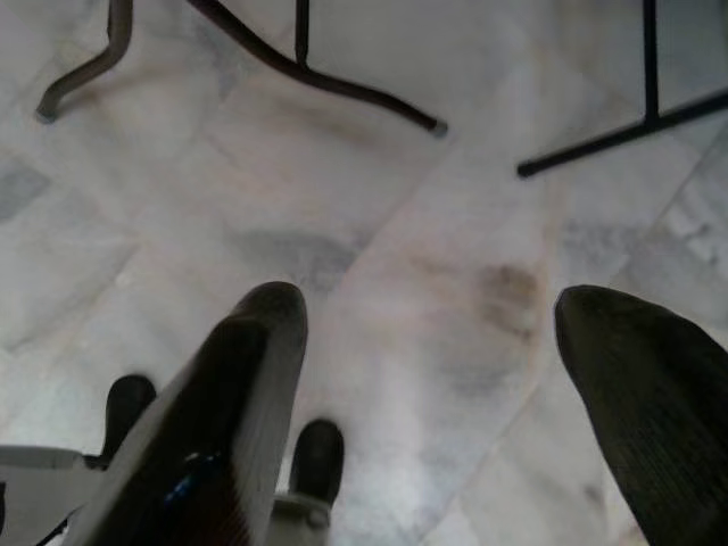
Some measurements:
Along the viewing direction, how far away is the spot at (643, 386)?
Looks like 0.069 m.
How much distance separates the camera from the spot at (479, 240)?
0.686 m from the camera.
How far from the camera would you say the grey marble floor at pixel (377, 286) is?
About 0.680 m from the camera.
